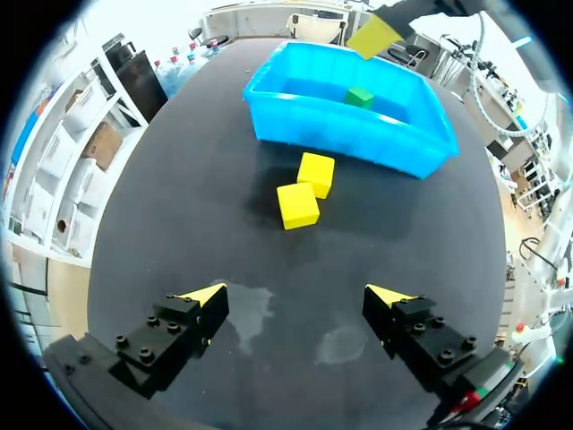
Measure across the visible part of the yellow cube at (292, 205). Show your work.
True size ~ 3.0 cm
Endpoints: (280, 208), (316, 201)
Size in the image = sqrt((316 - 280)**2 + (208 - 201)**2) = 37 px
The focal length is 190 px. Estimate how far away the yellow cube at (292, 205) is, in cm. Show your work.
Distance from the camera = focal length * true size / size in the image = 190 * 3.0 / 37 = 15.4 cm
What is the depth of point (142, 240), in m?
0.17
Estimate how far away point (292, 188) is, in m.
0.16
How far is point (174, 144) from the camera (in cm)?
20.9
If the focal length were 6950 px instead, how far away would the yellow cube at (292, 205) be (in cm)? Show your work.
Distance from the camera = focal length * true size / size in the image = 6950 * 3.0 / 37 = 563.5 cm
